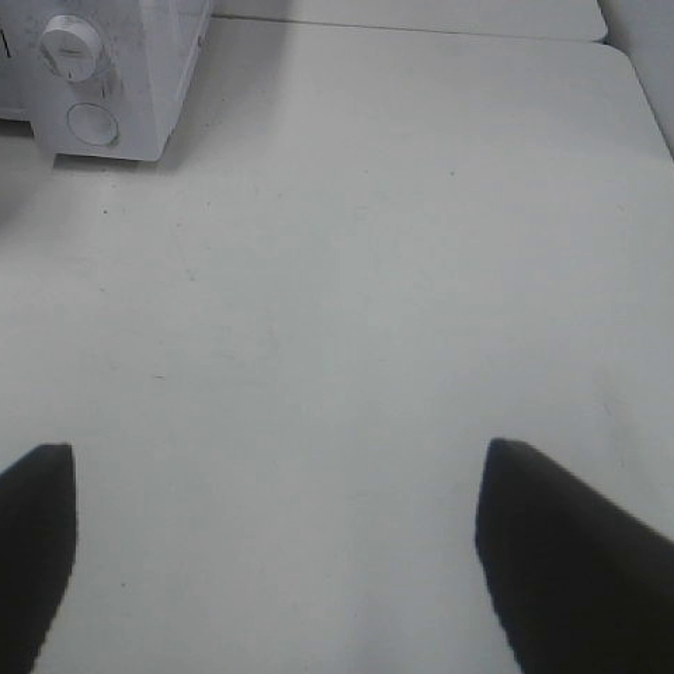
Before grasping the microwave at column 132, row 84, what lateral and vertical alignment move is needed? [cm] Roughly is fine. left: 9 / up: 4
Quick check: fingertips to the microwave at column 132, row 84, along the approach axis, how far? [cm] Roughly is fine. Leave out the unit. 40
